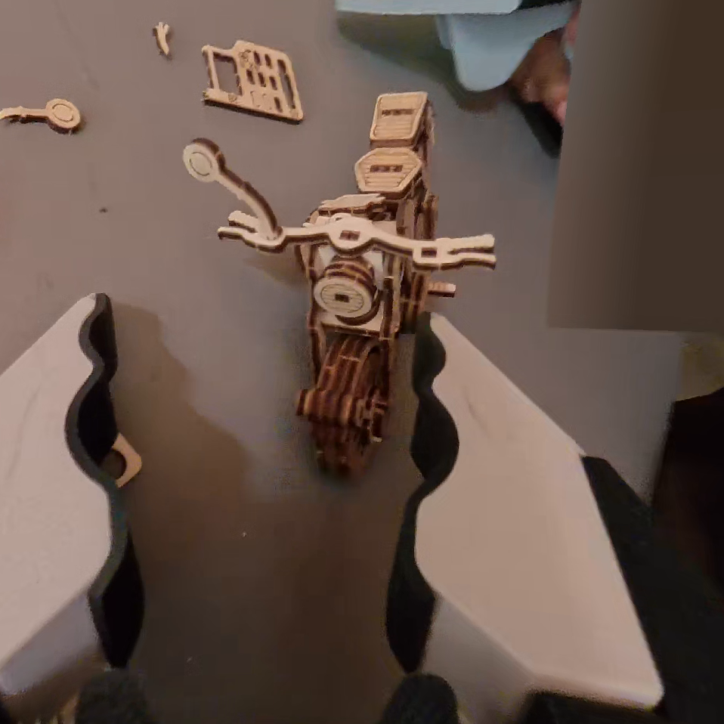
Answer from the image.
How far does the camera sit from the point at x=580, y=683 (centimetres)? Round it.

6 centimetres.

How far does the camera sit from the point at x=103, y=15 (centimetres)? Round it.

18 centimetres.

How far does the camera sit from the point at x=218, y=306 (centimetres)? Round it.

17 centimetres.

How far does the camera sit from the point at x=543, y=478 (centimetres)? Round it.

9 centimetres.

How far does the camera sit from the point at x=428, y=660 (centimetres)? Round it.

8 centimetres.

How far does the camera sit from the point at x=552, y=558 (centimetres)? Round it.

8 centimetres.

